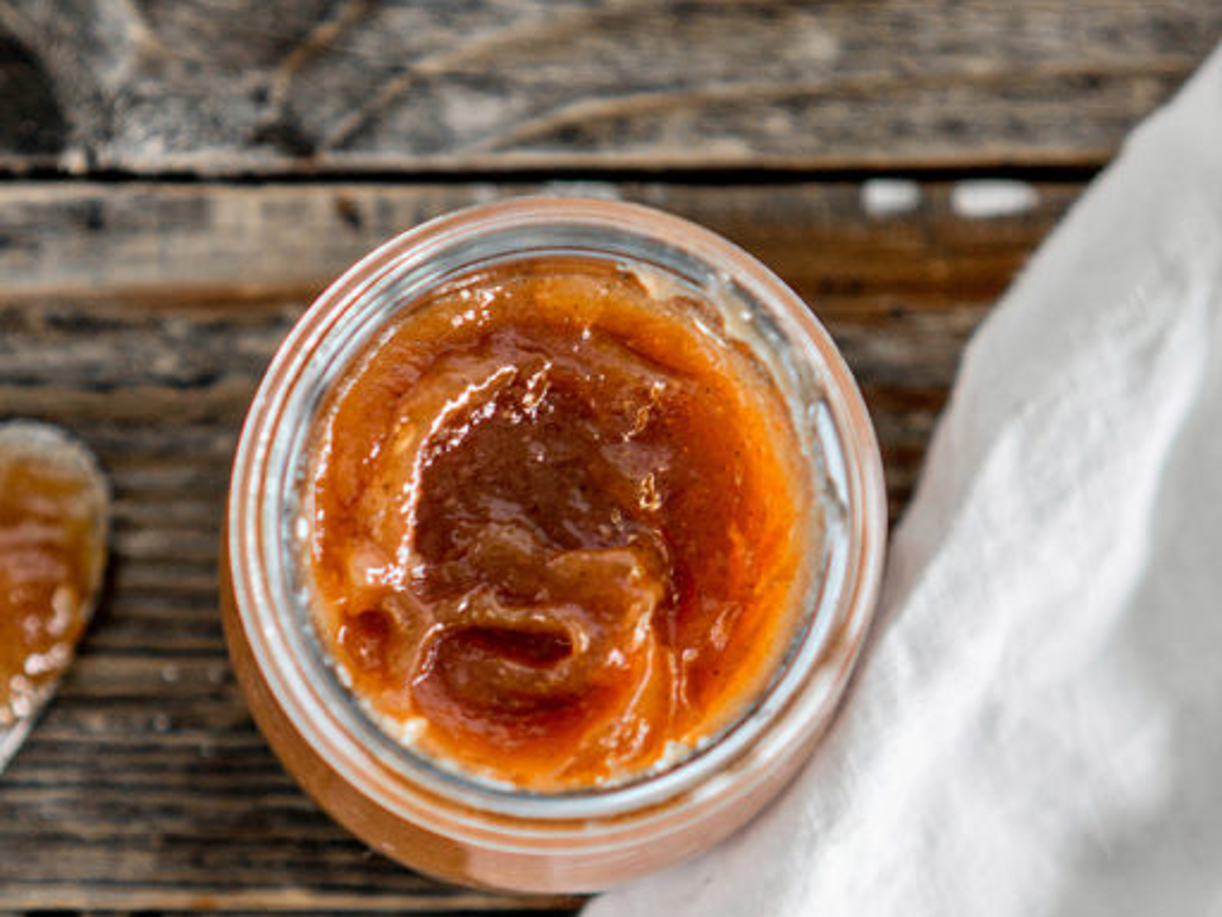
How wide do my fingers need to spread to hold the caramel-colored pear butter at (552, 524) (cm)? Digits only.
5.8
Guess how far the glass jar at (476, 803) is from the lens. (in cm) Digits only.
37.6
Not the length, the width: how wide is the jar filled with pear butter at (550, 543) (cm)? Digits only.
8.0
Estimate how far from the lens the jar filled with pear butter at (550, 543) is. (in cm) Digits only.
37.9
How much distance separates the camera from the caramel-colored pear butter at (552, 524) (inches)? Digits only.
14.9
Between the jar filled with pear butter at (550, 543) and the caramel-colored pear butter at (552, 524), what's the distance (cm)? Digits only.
0.2
